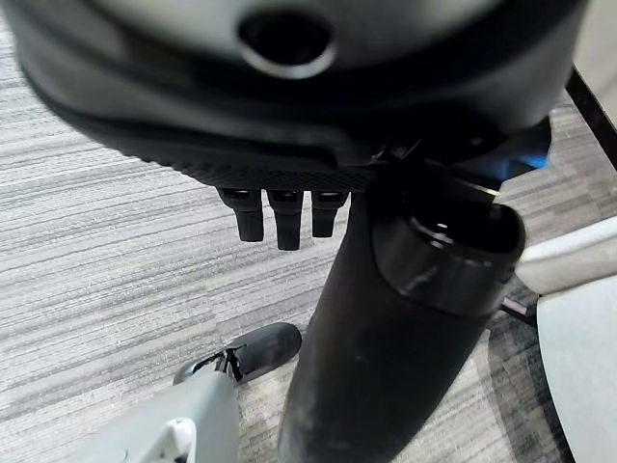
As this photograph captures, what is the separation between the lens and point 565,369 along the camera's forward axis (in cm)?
49.9

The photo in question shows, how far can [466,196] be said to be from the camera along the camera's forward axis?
0.08m

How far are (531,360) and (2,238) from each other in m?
0.94

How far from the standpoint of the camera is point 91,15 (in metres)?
0.04

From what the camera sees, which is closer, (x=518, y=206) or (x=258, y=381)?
(x=258, y=381)

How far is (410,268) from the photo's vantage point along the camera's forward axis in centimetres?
7.3

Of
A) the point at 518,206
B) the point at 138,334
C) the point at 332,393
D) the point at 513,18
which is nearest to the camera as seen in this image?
the point at 513,18

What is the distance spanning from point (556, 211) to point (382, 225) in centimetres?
76.6

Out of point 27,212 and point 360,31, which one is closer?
point 360,31

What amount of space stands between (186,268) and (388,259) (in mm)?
502

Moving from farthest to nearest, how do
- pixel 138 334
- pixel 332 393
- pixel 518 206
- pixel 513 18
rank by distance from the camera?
pixel 518 206
pixel 138 334
pixel 332 393
pixel 513 18

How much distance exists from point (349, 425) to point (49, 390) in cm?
54.9

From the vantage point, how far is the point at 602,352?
0.43 meters

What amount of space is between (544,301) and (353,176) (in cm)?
61.4

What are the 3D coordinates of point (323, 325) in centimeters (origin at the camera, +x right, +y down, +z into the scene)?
(0.0, 2.8, 10.0)

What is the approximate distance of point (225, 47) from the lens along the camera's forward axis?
4.4cm

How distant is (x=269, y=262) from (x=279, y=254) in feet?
0.08

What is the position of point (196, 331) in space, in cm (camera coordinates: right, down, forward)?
(-20.9, 14.5, 48.2)

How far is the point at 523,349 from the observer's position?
0.54 m

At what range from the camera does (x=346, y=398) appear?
0.10 m

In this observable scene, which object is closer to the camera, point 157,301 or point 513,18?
point 513,18

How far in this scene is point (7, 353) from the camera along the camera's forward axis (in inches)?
16.97

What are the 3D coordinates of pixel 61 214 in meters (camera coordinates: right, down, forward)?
(-0.453, -0.049, 0.505)
